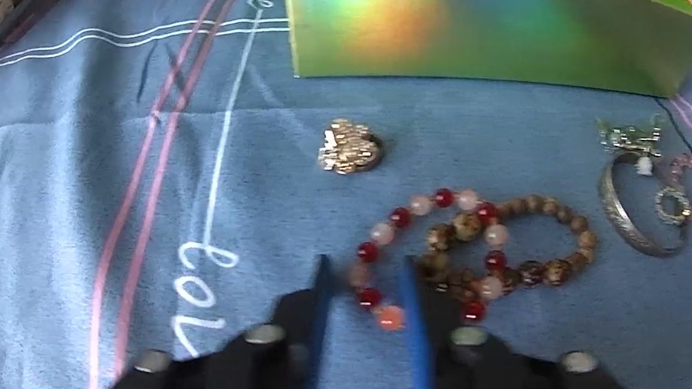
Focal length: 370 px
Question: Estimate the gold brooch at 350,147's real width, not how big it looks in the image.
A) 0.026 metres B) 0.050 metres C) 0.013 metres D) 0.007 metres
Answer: A

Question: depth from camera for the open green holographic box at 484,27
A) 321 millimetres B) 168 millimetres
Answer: B

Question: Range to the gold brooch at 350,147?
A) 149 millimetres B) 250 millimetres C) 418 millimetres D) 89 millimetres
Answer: A

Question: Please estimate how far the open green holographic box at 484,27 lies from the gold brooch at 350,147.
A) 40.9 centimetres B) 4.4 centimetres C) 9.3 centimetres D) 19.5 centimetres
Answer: C

